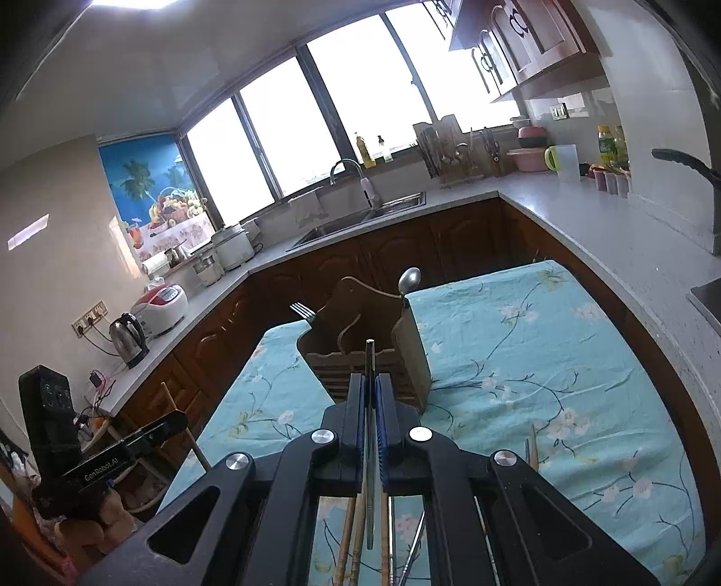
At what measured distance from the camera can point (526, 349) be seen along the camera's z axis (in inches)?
14.38

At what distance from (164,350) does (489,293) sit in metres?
1.197

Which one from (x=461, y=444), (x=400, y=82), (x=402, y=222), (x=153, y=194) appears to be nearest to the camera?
(x=461, y=444)

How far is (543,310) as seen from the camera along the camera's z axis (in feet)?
1.358

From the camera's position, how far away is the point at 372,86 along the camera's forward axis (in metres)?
1.450

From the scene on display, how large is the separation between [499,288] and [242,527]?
22.31 inches

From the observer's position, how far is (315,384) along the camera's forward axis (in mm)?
492

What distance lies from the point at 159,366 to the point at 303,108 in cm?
189.8

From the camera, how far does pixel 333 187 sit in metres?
1.732

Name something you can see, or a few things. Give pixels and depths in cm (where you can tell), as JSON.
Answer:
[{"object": "spoon", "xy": [409, 281], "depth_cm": 33.3}, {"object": "slatted wooden utensil holder", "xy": [406, 356], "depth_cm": 31.7}, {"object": "kettle", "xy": [129, 334], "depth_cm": 89.9}, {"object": "teal floral cloth", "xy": [541, 361], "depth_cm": 33.3}, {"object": "thin metal chopstick", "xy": [370, 356]}, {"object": "fork", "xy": [303, 310]}]

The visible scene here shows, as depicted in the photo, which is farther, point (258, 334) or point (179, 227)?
point (179, 227)

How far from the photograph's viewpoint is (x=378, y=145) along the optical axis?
1576 millimetres

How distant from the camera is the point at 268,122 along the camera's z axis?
66.88 inches

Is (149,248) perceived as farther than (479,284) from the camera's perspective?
Yes

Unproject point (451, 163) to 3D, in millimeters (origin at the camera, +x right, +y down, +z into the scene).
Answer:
(467, -806, 1329)

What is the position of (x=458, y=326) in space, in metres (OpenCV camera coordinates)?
(0.164, 0.030, 0.478)

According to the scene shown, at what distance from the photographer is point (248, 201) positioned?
6.759 ft

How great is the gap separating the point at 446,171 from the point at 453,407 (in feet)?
4.640
